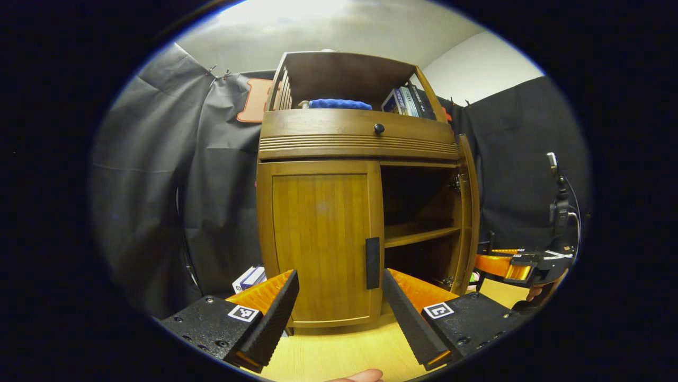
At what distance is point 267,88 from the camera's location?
0.66 meters

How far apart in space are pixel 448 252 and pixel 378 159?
1.403ft

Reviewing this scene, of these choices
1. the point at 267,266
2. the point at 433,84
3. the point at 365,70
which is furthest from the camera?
the point at 433,84

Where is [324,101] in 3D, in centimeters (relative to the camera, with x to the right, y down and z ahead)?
(-3.7, -27.9, 39.0)

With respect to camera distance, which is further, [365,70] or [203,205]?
[365,70]

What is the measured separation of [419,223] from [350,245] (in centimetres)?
36.8

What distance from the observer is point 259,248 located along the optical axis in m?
0.62

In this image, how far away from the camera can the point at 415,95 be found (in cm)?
51.7

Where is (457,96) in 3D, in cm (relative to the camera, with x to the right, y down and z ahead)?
(100.2, -92.8, 93.3)

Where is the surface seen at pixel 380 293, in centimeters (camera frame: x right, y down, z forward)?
(10.5, 28.5, 35.2)

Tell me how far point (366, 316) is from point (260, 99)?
1067 mm

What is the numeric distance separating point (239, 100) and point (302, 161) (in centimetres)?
67.4

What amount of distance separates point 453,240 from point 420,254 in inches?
9.42

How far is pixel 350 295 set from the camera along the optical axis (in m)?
0.34

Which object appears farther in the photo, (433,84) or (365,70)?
(433,84)

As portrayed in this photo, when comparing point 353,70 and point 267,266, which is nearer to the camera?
point 267,266

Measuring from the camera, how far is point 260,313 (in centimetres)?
6.5

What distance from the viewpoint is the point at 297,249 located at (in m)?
0.33

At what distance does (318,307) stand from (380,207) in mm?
324

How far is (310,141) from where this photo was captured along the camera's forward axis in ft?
1.12

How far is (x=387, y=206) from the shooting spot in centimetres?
73.1

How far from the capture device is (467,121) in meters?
0.87

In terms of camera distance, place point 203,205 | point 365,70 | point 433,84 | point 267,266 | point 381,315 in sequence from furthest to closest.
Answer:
point 433,84
point 365,70
point 203,205
point 381,315
point 267,266
